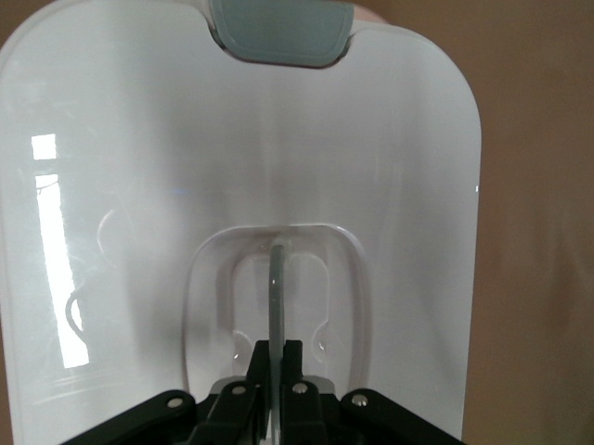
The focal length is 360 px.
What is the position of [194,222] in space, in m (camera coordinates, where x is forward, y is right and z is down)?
(0.194, -0.057, -0.002)

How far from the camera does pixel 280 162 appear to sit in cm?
20.0

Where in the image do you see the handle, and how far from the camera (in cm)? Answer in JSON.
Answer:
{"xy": [275, 306], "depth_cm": 16.4}

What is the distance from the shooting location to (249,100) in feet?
0.630

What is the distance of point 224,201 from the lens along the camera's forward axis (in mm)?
197

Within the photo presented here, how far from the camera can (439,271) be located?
224 mm

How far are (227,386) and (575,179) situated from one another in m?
0.554

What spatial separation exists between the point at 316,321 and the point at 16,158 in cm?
17.6

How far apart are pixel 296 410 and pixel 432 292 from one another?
0.494ft

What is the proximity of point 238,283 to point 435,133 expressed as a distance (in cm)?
14.4

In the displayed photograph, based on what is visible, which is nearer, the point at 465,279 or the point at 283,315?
the point at 283,315

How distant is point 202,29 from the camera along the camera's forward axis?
0.597 ft

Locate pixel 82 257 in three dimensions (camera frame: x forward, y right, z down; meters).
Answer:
(0.181, -0.110, 0.016)

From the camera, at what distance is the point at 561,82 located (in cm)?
47.1

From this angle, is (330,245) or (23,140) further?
(330,245)

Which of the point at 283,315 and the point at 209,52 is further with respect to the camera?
the point at 209,52

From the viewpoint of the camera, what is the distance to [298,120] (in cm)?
19.9

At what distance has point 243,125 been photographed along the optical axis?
0.635 feet
